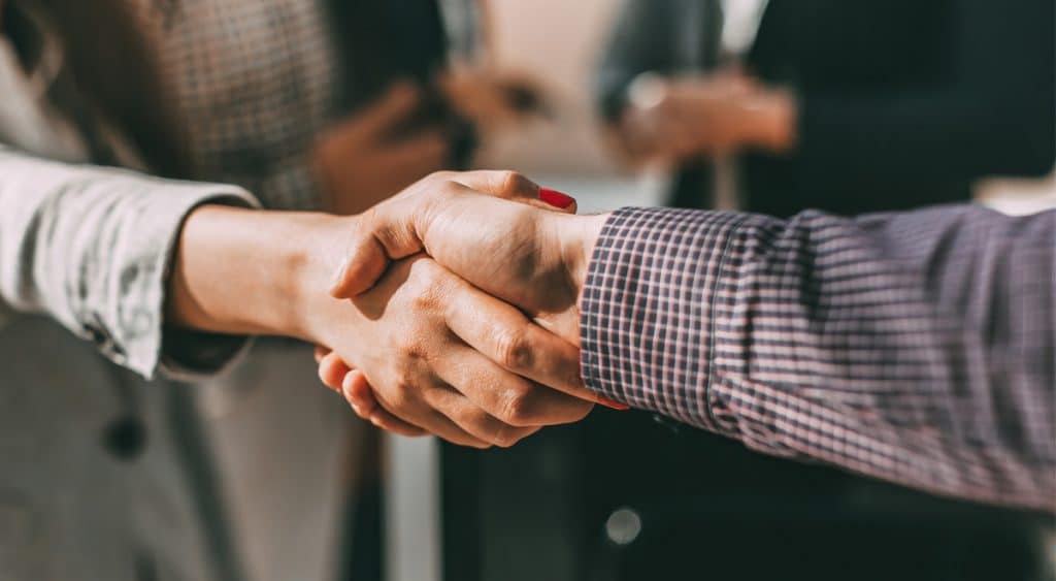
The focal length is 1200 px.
<question>How far off is the plaid shirt cuff at pixel x=656, y=310 from whoever took this picture?</question>
<answer>63.2 cm</answer>
<question>Give me the depth of point x=735, y=377.</question>
<answer>61.5 cm</answer>
<question>If I'm looking through this camera, how far away is point x=813, y=441?</question>
<answer>61.2 cm</answer>
<question>How far does the camera sit from point x=1023, y=238?</question>
<answer>57.1 cm</answer>
<question>Estimate depth: point x=729, y=302.</question>
<answer>61.5 cm</answer>
<question>Distance of the plaid shirt cuff at pixel x=656, y=310 relative to point x=729, y=302?</question>
<answer>4.0 cm</answer>
<question>What distance separates point x=813, y=441 from point x=735, y=377?</question>
<answer>5.1 cm</answer>
